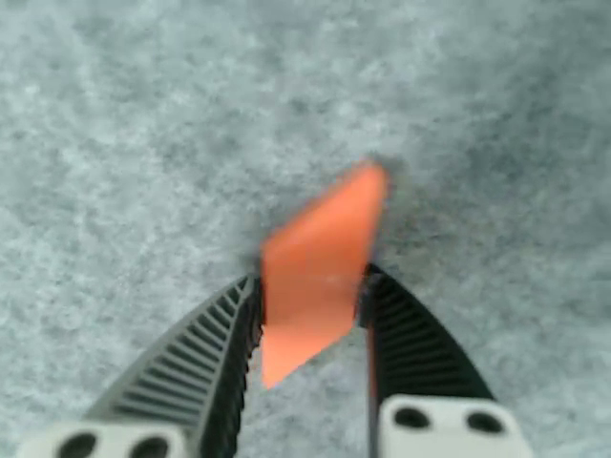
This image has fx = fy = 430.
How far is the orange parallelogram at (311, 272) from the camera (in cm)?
11.7
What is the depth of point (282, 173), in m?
0.112
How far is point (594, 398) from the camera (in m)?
0.155
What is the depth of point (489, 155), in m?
0.107
